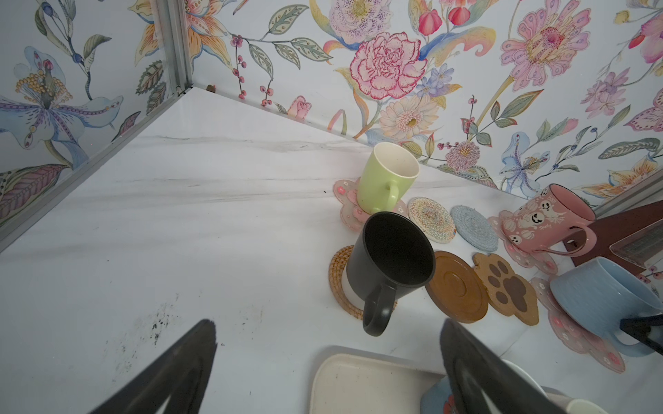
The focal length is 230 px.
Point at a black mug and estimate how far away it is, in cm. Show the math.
Location: (404, 270)
Edges: (357, 295), (418, 228)
Size in the image = sqrt((418 - 357)**2 + (295 - 228)**2) = 91 px
True size ~ 10.6 cm
Distance = focal length * true size / size in the image = 230 * 10.6 / 91 = 26.8 cm
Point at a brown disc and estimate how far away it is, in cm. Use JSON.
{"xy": [457, 291], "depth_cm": 37.2}
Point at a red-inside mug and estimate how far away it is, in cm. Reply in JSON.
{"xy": [546, 220], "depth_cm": 44.0}
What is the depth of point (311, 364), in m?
0.258
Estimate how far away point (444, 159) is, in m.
0.646
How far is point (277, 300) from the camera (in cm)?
28.9
